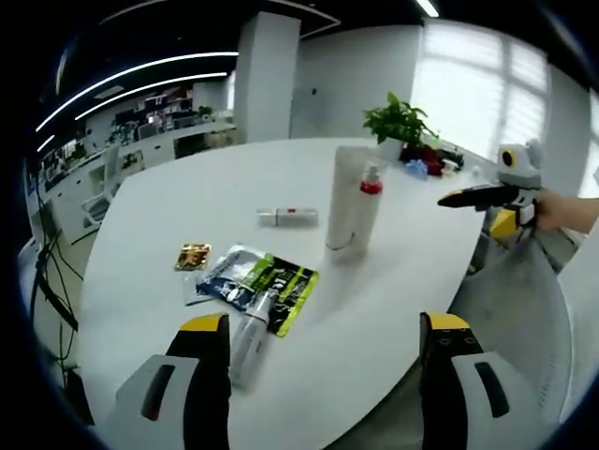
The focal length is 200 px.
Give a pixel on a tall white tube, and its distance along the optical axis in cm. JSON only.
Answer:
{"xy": [343, 199], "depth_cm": 25.7}

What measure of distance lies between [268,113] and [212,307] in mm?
2862

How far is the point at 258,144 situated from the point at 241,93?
1.964 m

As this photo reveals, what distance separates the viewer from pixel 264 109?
2.314 metres

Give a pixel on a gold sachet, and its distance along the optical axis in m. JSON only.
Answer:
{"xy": [193, 256], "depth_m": 0.297}

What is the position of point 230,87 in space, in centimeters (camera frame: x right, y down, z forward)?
(-234.6, -380.0, 384.8)

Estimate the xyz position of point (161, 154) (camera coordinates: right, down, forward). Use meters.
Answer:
(-1.685, -0.821, 1.495)

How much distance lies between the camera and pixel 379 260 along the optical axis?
342mm

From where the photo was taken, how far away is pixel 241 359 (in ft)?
0.518

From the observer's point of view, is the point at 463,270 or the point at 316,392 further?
the point at 463,270

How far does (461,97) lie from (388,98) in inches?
57.84

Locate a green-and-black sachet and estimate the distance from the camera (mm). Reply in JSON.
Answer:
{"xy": [277, 289], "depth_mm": 268}

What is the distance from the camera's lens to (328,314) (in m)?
0.246

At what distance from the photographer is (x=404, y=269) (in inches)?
12.81

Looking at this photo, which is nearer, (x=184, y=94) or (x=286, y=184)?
(x=286, y=184)

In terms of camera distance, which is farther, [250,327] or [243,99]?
[243,99]

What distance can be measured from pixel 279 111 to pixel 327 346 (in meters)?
3.011

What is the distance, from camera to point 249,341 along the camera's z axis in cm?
17.6

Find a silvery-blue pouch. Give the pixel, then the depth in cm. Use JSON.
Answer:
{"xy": [218, 277], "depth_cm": 26.8}

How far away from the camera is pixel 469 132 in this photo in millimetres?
1496

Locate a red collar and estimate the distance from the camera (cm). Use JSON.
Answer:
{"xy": [371, 187], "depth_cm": 27.9}

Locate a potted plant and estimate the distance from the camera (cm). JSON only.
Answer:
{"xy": [398, 121], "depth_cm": 87.8}

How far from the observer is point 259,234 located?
0.367 meters
